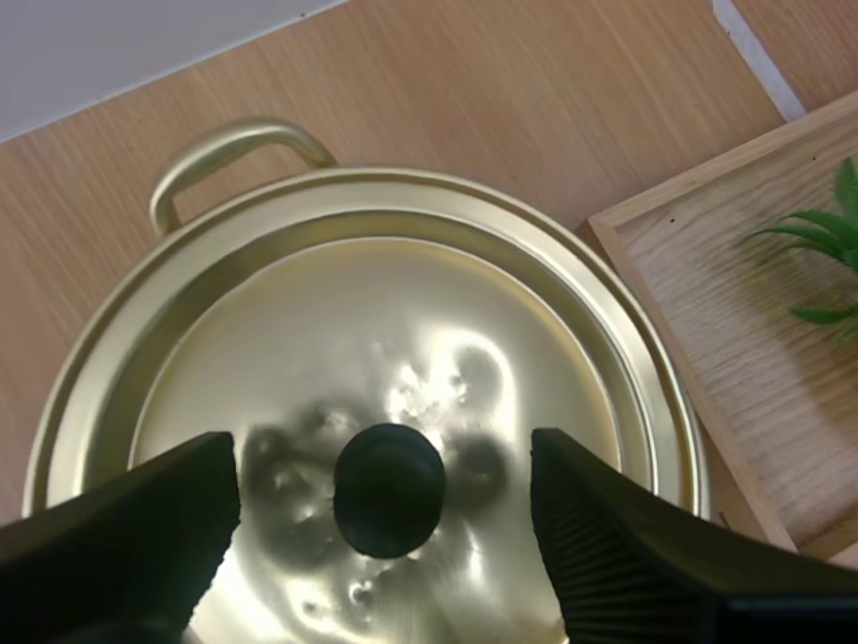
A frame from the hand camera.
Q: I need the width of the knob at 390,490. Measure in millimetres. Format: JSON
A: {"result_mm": 26}
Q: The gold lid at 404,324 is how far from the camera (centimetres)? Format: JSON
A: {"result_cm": 14.7}
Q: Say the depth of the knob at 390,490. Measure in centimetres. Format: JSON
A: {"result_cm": 12.1}
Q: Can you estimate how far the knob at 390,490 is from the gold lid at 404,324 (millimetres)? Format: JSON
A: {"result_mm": 46}
